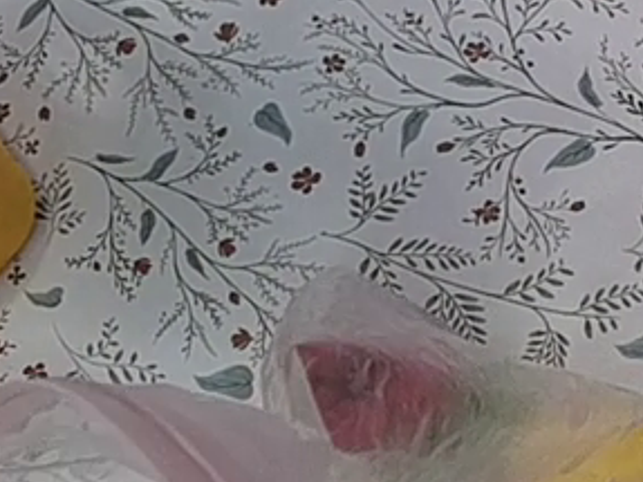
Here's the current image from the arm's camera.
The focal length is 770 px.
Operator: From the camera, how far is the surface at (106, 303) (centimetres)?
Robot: About 44.4 centimetres
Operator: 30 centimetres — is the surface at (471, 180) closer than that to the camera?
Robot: No
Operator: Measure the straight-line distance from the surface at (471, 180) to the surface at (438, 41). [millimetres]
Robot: About 98 millimetres
